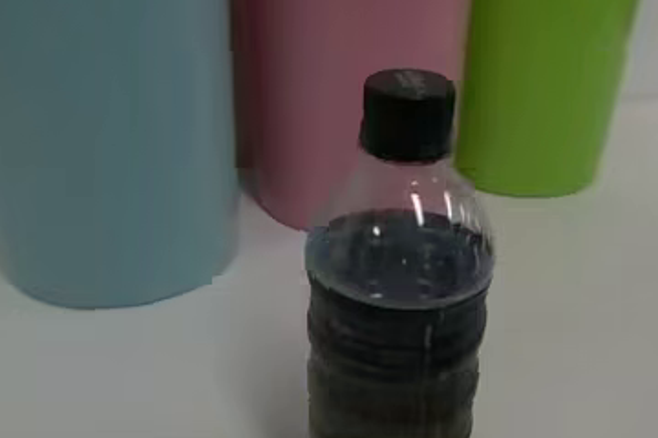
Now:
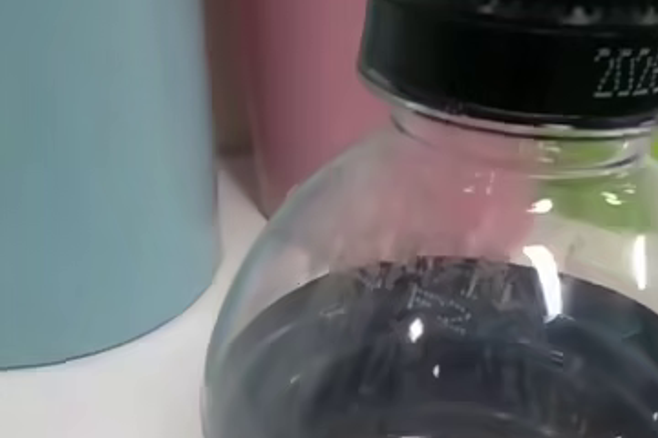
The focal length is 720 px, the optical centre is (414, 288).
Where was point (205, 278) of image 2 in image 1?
[234, 249]
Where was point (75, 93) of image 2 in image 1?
[169, 135]
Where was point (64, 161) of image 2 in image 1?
[161, 175]
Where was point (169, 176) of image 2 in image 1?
[216, 182]
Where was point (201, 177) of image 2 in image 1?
[232, 183]
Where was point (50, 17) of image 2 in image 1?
[159, 93]
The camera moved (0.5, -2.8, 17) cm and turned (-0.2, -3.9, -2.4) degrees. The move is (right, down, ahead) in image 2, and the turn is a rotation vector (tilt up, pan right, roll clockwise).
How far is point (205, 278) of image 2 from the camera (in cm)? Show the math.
Same point in image 1: (234, 249)
Lens distortion: small
Without the rotation = (234, 249) rotated by (0.2, 3.9, 2.4) degrees = (287, 241)
Parallax in x = 287 − 205 = 82 px
Pixels from centre = 287 − 414 = -127 px
Depth = (focal length × move right − pixels from centre × move ahead) / parallax = (720 × 0.5 − (-127) × 17) / 82 = (360 − (-2159)) / 82 = 2519 / 82 = 30.7 cm
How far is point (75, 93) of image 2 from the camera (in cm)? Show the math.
Same point in image 1: (169, 135)
Lens distortion: small
Without the rotation = (169, 135) rotated by (0.2, 3.9, 2.4) degrees = (229, 127)
Parallax in x = 229 − 75 = 154 px
Pixels from centre = 229 − 414 = -185 px
Depth = (focal length × move right − pixels from centre × move ahead) / parallax = (720 × 0.5 − (-185) × 17) / 154 = (360 − (-3145)) / 154 = 3505 / 154 = 22.8 cm
